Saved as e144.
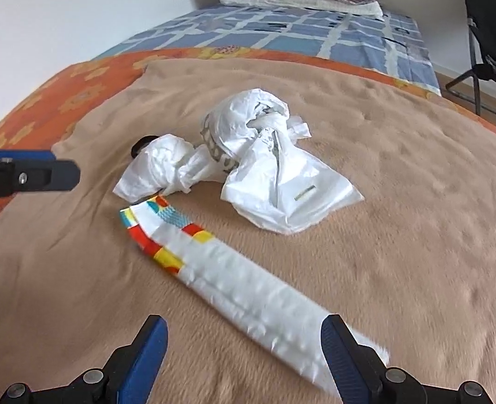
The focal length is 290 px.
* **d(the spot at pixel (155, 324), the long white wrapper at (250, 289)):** 7.3 cm
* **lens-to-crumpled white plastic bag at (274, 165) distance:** 19.7 cm
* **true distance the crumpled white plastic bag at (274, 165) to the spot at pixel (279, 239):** 5.1 cm
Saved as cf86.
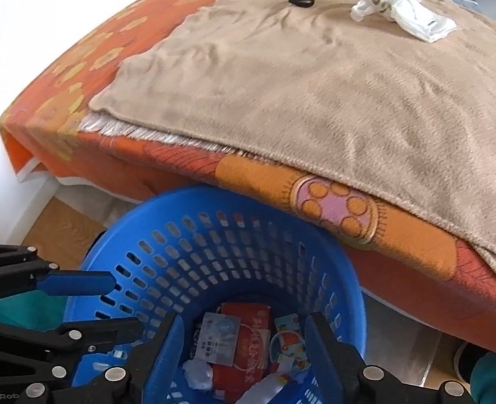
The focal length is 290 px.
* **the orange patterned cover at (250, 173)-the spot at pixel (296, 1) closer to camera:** the orange patterned cover at (250, 173)
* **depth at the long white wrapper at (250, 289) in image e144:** 16.0 cm
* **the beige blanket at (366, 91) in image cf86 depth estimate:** 19.5 cm
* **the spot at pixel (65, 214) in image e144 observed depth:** 22.9 cm
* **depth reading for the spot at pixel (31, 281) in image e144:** 18.3 cm
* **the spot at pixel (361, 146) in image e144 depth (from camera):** 25.7 cm
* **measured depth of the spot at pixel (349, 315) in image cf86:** 17.0 cm
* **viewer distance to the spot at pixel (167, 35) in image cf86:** 37.3 cm
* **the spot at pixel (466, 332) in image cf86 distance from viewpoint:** 17.9 cm
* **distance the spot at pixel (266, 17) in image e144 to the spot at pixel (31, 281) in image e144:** 97.5 cm
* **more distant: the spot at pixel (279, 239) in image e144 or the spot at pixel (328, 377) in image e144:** the spot at pixel (279, 239) in image e144
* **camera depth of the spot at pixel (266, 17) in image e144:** 82.3 cm
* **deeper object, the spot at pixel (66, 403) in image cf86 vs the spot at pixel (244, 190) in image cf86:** the spot at pixel (244, 190) in image cf86
